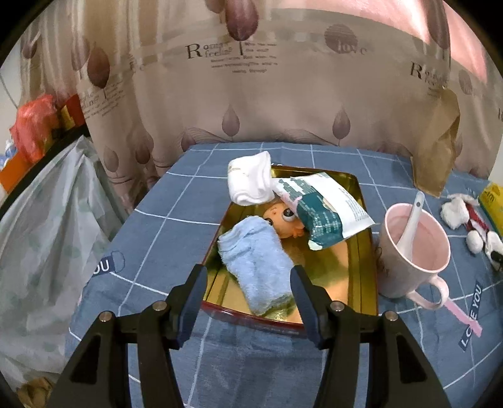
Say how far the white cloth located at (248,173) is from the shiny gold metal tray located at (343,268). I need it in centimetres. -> Around 17.2 centimetres.
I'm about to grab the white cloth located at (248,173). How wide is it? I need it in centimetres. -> Something like 5.6 centimetres.
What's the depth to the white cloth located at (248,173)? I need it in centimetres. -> Around 24.8 centimetres.
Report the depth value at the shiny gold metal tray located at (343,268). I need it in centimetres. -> It's 21.4 centimetres away.
